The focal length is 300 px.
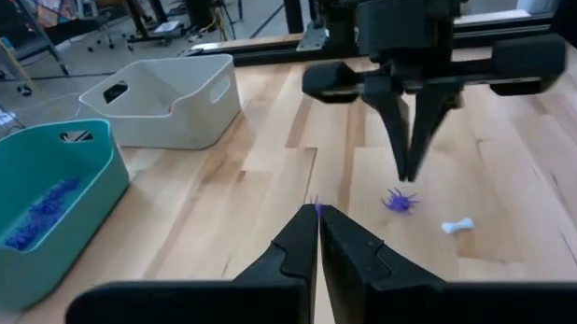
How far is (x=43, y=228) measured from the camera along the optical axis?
33.3 centimetres

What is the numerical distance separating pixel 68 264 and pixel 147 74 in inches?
13.07

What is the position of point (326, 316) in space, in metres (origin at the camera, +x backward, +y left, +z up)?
(-0.215, -0.027, -0.111)

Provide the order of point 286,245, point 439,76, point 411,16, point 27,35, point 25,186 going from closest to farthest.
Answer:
point 286,245 < point 411,16 < point 439,76 < point 25,186 < point 27,35

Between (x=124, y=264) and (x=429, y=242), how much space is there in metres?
0.273

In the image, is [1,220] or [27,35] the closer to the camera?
[1,220]

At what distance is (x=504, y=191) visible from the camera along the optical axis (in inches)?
10.67

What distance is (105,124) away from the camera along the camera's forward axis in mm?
345

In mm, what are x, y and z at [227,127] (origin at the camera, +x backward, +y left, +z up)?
(-446, 90, 51)

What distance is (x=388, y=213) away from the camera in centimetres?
27.5

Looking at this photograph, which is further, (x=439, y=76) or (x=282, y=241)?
(x=439, y=76)

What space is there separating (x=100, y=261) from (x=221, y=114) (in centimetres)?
22.9

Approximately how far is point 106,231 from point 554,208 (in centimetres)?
42.4

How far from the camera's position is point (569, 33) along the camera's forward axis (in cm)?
46.6

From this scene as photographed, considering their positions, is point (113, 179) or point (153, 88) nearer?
point (113, 179)

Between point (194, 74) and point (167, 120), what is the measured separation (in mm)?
135

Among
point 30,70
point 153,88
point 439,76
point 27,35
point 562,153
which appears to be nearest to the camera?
point 439,76

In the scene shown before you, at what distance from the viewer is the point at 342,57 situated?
1.875 ft

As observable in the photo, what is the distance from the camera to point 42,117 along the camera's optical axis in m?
2.854

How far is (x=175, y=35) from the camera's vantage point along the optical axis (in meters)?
4.093

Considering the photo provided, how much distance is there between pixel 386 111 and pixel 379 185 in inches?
3.52

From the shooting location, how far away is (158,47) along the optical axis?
3982mm

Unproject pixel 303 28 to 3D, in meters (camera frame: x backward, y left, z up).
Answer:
(-2.673, -0.136, 1.178)
